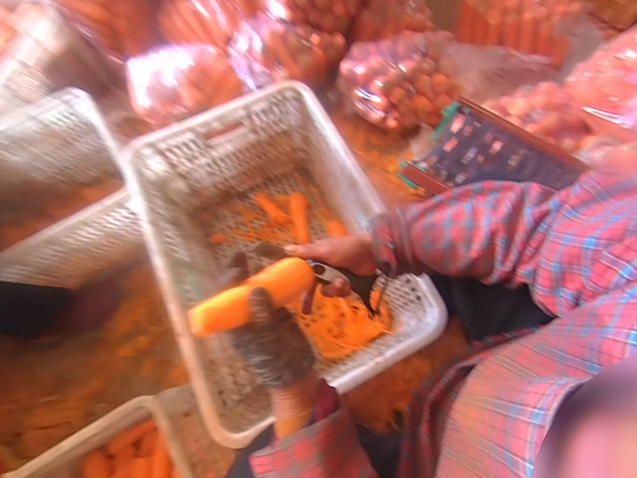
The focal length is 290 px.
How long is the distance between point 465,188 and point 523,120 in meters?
0.54

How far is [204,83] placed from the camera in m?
0.71

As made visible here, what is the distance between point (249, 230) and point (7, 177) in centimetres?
64.8

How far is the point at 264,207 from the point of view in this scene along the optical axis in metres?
0.86

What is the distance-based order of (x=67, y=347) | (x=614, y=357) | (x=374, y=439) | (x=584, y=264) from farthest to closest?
(x=67, y=347) → (x=374, y=439) → (x=584, y=264) → (x=614, y=357)

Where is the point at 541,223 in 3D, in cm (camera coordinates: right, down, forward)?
(23.1, -1.6, 30.1)

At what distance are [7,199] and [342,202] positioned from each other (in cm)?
93.5

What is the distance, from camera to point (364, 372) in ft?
1.49

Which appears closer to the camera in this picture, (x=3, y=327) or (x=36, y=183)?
(x=3, y=327)

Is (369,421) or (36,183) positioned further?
(36,183)

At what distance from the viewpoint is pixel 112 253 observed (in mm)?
797

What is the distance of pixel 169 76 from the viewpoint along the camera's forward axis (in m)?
0.68

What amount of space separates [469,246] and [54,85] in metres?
1.18

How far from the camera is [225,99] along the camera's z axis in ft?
2.47

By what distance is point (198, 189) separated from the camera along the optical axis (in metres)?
0.81

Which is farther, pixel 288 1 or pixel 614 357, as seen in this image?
pixel 288 1

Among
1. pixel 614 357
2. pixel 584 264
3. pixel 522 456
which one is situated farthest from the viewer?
pixel 584 264

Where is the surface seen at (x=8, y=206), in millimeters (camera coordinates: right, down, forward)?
(-875, -93, 822)

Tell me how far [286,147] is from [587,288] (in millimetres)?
739

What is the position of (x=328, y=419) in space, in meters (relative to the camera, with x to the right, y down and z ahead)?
(0.009, 0.175, 0.282)

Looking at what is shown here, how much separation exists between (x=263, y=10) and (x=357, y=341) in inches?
38.88

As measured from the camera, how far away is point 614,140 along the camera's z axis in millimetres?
621

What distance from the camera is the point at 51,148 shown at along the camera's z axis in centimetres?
78.9
